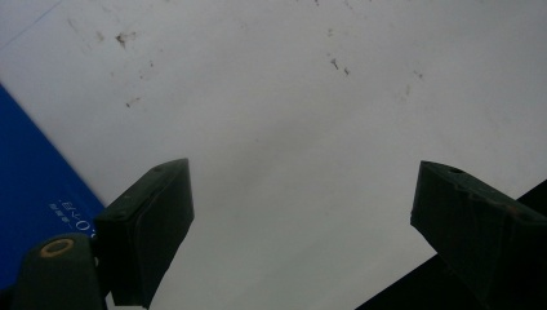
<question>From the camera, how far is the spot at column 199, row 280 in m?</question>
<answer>Estimated at 0.208 m.</answer>
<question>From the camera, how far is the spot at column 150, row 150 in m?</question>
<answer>Estimated at 0.195 m.</answer>
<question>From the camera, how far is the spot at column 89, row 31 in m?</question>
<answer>Estimated at 0.184 m.</answer>
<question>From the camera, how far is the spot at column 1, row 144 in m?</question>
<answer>Estimated at 0.169 m.</answer>
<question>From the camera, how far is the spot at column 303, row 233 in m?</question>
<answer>Estimated at 0.207 m.</answer>
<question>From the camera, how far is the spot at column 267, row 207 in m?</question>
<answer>Estimated at 0.203 m.</answer>
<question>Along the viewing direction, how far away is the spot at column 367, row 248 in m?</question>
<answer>Looks like 0.210 m.</answer>
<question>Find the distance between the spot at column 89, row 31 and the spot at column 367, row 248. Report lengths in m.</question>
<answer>0.247 m</answer>
